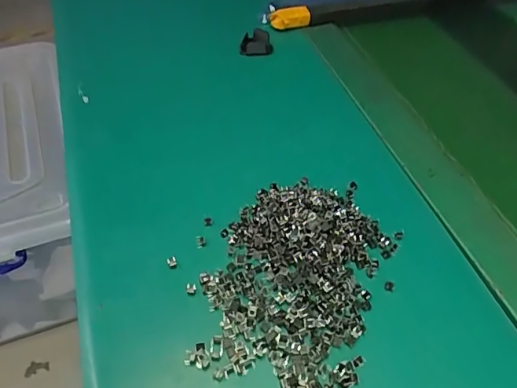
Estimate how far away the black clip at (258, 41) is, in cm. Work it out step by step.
Endpoints: (239, 47), (272, 47)
Real span: about 4.1 cm
Apparent span = 272 - 239 = 33 px
Focal length: about 460 px
Distance = focal length * real span / apparent span = 460 * 4.1 / 33 = 57.2 cm
